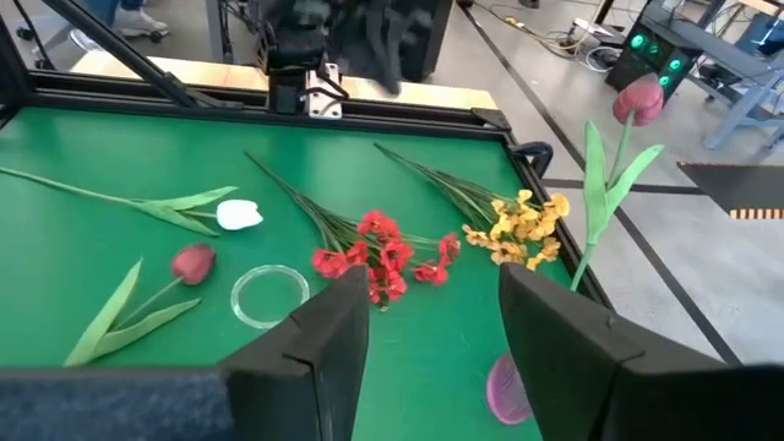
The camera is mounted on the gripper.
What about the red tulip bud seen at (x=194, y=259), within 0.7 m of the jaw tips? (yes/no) yes
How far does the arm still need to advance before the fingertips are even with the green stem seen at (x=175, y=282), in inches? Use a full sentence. Along the gripper's pointing direction, the green stem seen at (x=175, y=282) lies ahead of the fingertips by 9.8 in.
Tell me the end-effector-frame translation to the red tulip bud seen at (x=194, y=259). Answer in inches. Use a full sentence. Using the gripper's own axes, the move from the fingertips to the red tulip bud seen at (x=194, y=259) is 8.0 in left, 4.7 in down and 10.1 in forward.
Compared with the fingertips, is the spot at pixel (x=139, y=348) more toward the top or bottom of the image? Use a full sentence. The spot at pixel (x=139, y=348) is nearer the bottom of the image than the fingertips.
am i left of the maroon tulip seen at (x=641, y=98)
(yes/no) yes
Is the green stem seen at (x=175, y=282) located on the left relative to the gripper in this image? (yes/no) yes
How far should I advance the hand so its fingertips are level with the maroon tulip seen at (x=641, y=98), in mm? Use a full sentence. Measured along the approach axis, the fingertips are short of the maroon tulip seen at (x=641, y=98) by 229 mm.
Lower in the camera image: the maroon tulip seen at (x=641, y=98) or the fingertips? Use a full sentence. In the camera image, the fingertips appear lower than the maroon tulip seen at (x=641, y=98).
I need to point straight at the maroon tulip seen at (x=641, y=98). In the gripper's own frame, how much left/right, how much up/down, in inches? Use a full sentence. Aligning the claw with the maroon tulip seen at (x=641, y=98) in the gripper's frame takes 7.4 in right and 1.4 in up.
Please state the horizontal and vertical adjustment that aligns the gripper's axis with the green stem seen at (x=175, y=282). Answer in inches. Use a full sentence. In the end effector's frame, pointing the fingers straight at the green stem seen at (x=175, y=282) calls for a shift of 8.7 in left and 5.6 in down.
